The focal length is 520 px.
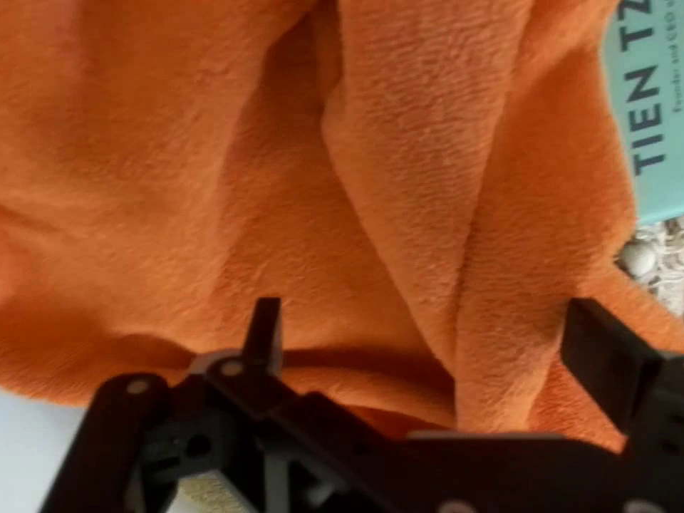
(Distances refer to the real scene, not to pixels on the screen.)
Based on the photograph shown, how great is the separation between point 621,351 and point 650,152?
0.110 metres

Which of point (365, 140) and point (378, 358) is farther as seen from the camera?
point (378, 358)

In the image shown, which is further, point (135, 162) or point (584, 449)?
point (135, 162)

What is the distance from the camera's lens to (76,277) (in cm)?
18.9

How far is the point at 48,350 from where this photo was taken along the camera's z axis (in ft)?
0.649

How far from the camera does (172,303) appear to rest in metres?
0.193

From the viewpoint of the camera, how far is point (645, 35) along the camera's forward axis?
0.191 meters

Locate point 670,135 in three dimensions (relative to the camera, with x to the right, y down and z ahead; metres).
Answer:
(0.124, -0.046, 0.205)

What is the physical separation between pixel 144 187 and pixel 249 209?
0.037m

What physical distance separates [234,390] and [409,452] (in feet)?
0.134

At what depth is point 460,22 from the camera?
134mm

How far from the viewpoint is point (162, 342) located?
0.663 ft

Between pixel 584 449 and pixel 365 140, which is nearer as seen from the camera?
pixel 584 449

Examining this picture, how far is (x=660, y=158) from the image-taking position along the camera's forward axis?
20.8cm

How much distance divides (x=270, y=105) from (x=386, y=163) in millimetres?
50

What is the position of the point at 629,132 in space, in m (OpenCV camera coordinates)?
(0.109, -0.047, 0.204)

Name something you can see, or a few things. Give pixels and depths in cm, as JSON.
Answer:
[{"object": "book", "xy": [680, 128], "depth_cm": 20.4}]

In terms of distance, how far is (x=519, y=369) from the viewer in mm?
164
